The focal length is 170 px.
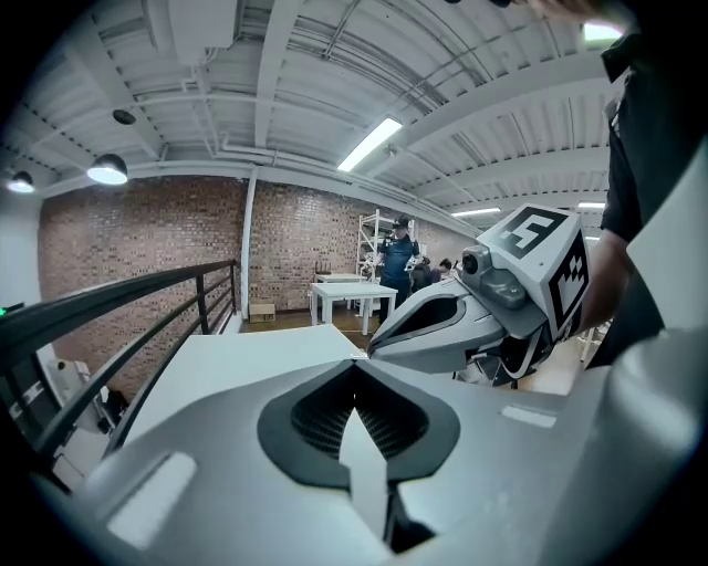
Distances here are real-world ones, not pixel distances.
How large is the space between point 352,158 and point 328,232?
4.685 feet

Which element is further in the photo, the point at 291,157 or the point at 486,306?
the point at 291,157

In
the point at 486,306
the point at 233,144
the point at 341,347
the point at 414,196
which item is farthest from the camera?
the point at 414,196

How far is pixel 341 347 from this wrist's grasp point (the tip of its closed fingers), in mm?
502

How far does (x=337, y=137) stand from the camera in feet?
6.997

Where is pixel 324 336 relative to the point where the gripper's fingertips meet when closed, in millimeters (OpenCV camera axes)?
(-120, 184, 535)

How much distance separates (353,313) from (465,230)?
485.2 cm

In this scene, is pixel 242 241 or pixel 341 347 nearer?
pixel 341 347

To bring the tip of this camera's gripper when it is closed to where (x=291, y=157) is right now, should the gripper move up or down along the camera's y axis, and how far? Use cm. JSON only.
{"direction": "up", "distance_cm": 185.0}

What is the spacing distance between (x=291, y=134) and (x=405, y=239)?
2.341m

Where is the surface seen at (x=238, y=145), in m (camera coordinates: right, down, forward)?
(-1.942, -2.259, 2.064)

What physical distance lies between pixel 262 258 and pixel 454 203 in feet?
16.118

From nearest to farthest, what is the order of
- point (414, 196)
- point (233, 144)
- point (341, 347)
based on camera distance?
point (341, 347)
point (233, 144)
point (414, 196)

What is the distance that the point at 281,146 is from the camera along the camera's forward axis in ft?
7.504

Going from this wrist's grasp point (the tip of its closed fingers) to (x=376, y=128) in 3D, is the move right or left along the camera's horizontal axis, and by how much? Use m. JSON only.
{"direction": "right", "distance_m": 0.231}

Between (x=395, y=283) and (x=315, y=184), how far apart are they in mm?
2273

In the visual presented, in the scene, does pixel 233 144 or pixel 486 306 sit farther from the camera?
pixel 233 144

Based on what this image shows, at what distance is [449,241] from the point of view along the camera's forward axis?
4906 mm

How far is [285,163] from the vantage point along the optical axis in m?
2.223

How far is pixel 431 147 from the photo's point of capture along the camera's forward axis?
2.096 metres

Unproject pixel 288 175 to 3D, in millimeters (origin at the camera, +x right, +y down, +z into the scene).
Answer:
(-1116, -1783, 2537)

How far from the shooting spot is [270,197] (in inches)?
99.30

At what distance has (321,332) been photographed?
68.2cm

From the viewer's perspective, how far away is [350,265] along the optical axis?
3369 millimetres

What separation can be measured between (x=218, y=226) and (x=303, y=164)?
5.582 ft

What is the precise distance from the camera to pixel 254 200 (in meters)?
2.414

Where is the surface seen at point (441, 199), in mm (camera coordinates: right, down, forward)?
(2381, -2085, 3912)
